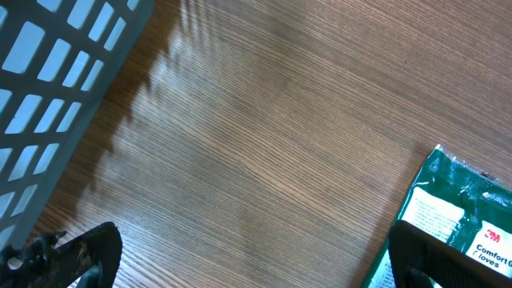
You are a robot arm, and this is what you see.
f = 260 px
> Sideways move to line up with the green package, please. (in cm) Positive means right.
19.7
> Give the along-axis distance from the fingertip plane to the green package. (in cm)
13.0
